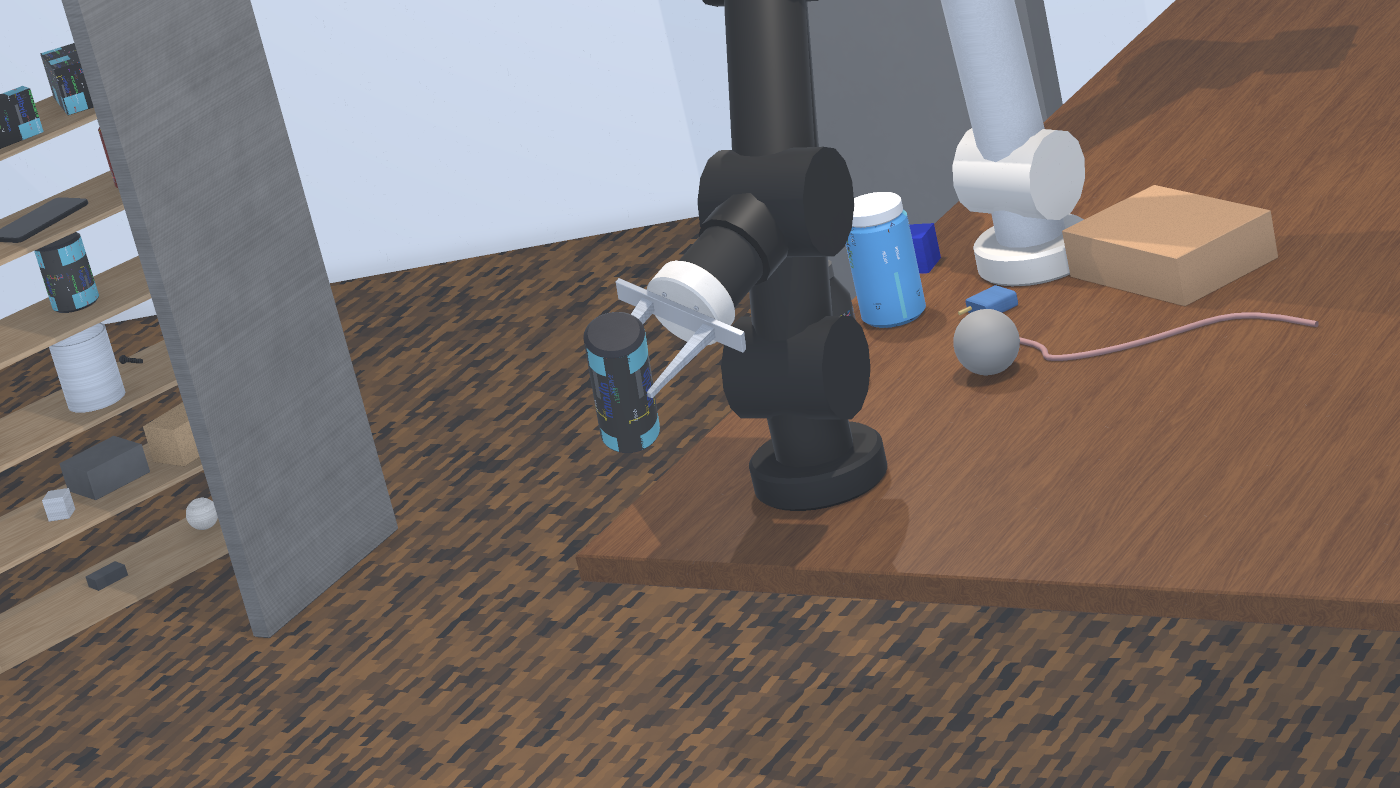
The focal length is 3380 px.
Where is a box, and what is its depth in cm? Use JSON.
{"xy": [1170, 244], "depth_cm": 348.0}
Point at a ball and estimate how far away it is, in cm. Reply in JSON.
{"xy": [986, 342], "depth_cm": 337.1}
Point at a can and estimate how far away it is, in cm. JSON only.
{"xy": [621, 382], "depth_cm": 290.2}
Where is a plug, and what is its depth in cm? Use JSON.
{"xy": [991, 300], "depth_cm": 354.5}
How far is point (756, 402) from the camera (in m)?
3.200
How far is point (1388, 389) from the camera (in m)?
3.179
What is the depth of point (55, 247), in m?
5.159
